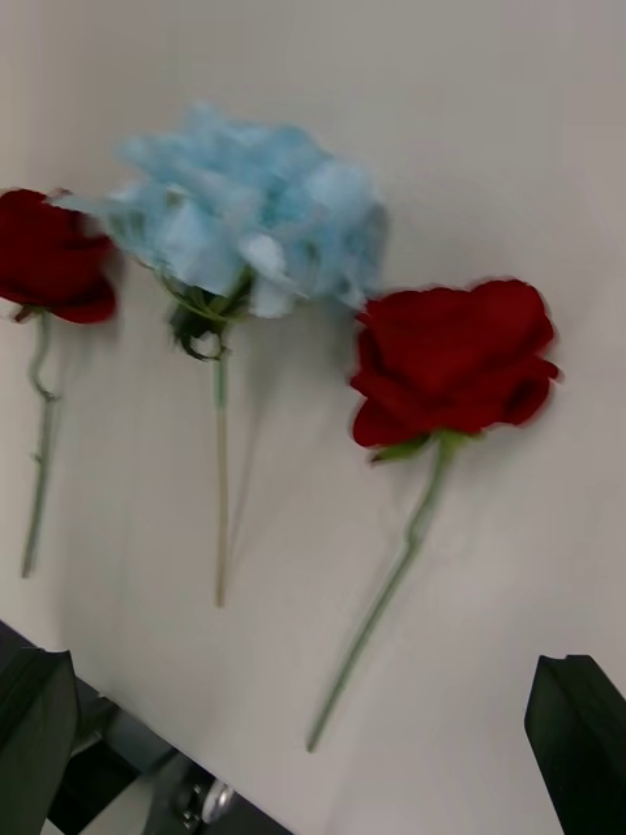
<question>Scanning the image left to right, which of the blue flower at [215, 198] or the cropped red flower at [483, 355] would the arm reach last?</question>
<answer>The cropped red flower</answer>
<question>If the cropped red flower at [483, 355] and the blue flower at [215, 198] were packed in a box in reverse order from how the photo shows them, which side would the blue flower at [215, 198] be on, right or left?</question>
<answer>Right</answer>
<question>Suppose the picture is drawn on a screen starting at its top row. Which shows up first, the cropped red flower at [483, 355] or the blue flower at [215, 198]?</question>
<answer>The blue flower</answer>
